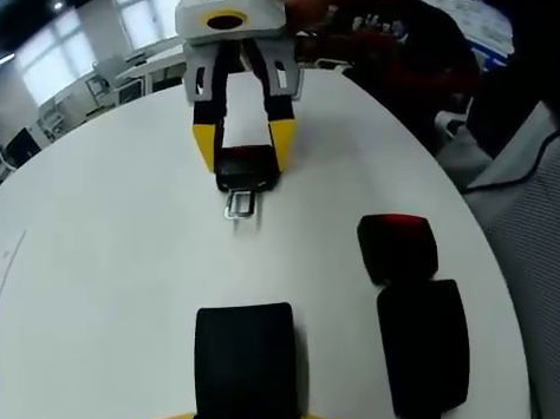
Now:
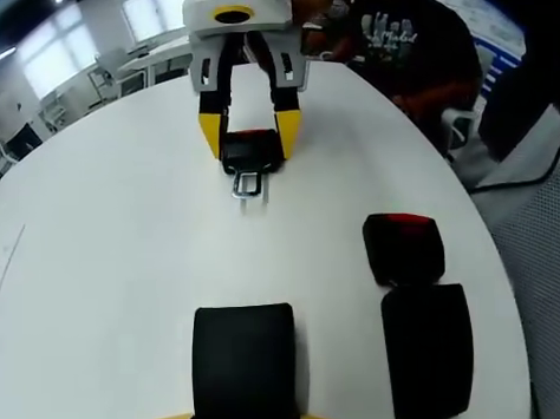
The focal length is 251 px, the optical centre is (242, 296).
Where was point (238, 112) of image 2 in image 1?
[233, 125]
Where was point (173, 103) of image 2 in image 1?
[168, 112]
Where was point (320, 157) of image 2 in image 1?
[315, 163]
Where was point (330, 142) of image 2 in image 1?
[324, 148]
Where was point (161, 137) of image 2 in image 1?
[159, 145]
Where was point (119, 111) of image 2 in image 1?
[117, 119]
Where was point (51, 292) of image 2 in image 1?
[51, 296]
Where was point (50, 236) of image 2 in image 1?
[50, 242]
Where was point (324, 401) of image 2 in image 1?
[323, 400]
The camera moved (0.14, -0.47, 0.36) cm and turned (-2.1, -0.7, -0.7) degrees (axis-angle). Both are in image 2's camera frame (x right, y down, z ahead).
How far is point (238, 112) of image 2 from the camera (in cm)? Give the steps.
Same point in image 1: (233, 125)
Lens distortion: too large to triangulate
Depth ≈ 25.2 cm
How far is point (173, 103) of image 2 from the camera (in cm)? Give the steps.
Same point in image 1: (168, 112)
Lens distortion: too large to triangulate
Depth ≈ 30.6 cm
